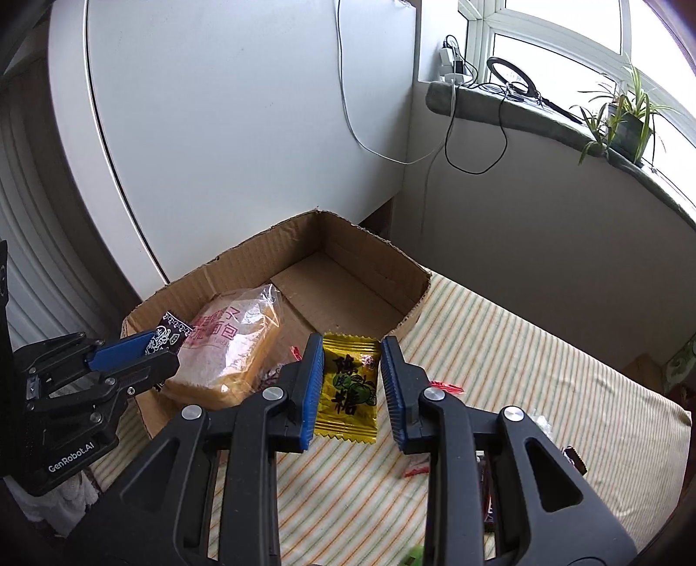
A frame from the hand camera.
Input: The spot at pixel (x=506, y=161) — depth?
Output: About 485 mm
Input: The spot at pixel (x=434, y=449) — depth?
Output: About 61 mm
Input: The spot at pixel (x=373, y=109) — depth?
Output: About 446 mm
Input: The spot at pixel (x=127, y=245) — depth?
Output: About 201 mm
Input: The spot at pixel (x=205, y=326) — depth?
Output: About 196 mm
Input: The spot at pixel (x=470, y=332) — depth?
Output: About 258 mm
